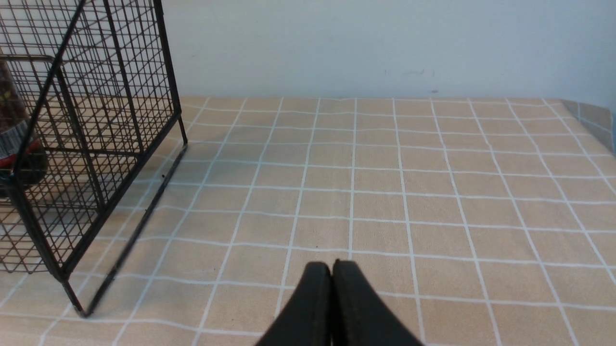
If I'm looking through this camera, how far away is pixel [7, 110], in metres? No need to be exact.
approximately 0.35 m

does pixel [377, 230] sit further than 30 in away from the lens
no

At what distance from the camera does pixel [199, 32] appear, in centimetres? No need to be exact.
approximately 55 cm

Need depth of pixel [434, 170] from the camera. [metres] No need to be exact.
approximately 0.45 m

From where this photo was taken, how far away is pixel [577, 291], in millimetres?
approximately 322 mm

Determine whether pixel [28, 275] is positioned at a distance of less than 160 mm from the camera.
no

